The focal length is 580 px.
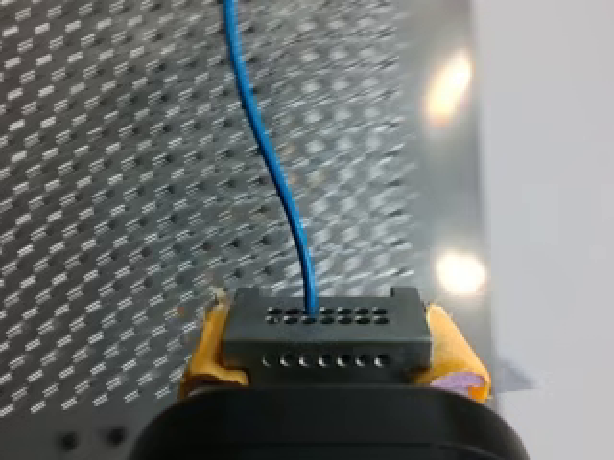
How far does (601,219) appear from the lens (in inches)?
15.52

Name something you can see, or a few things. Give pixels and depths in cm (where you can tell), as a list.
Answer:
- blue cable (273, 163)
- dark grey connector block (327, 324): 11.6 cm

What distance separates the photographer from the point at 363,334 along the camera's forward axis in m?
0.112

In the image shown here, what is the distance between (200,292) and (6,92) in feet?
0.586

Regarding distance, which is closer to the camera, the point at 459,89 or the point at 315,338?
the point at 315,338

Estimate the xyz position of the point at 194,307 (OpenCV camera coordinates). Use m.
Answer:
(-0.074, 0.051, 0.380)

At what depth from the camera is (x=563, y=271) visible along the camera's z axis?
1.285ft

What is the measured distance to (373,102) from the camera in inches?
15.29

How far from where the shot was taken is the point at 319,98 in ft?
1.270

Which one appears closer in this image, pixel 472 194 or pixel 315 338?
pixel 315 338

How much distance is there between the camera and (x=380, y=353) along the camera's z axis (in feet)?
0.365

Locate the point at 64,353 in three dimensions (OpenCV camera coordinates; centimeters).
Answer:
(-15.7, 8.0, 37.6)

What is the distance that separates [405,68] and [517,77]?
7.7 centimetres

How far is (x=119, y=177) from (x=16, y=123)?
7.4 centimetres

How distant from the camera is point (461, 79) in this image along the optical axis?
39.1 centimetres

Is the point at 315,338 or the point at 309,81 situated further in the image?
the point at 309,81

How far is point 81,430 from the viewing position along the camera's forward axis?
0.375 m

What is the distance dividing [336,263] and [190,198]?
0.346ft
